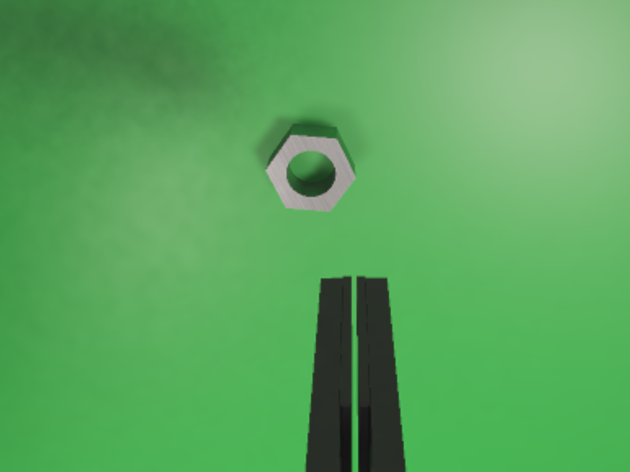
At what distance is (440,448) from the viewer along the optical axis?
27.3 centimetres

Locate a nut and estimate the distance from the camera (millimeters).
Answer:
(305, 189), 214 millimeters

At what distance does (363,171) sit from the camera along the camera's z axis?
21.8 centimetres

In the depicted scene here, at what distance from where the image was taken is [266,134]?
213 mm

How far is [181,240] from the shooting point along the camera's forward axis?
0.232 meters

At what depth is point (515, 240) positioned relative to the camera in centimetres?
22.9

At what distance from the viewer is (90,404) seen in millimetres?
265

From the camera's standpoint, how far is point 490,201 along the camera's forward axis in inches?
8.74

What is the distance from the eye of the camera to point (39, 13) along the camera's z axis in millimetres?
198
